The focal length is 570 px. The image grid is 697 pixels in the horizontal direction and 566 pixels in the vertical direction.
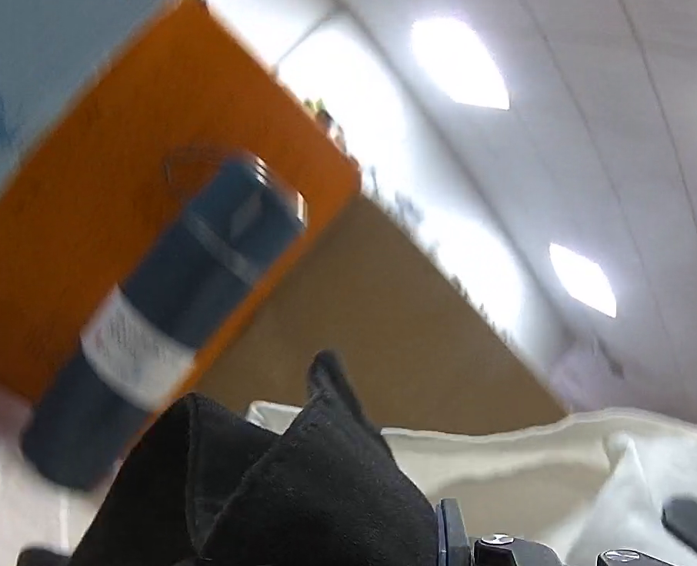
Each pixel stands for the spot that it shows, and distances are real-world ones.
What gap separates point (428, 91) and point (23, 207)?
3928mm

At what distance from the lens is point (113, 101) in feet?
1.117

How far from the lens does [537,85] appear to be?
3017 millimetres

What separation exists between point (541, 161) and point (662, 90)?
134.9 cm

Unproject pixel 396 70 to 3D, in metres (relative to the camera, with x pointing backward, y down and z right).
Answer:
(-4.004, -1.561, 0.307)

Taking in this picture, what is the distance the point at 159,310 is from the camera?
0.320 meters

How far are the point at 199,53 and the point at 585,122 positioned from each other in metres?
3.027

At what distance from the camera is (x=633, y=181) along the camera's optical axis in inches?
117.44

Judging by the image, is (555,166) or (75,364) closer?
(75,364)

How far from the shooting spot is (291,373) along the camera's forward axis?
0.459 meters

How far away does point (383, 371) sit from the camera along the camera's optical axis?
48.7 cm

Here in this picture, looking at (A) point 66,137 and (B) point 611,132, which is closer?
(A) point 66,137

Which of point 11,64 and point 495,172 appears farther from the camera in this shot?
point 495,172

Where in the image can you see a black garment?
(303, 499)

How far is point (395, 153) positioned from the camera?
4192 millimetres

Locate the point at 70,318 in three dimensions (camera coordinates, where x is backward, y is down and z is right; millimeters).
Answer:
(-360, 18, -190)

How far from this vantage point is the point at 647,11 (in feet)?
6.516

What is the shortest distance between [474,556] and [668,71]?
2.675 meters
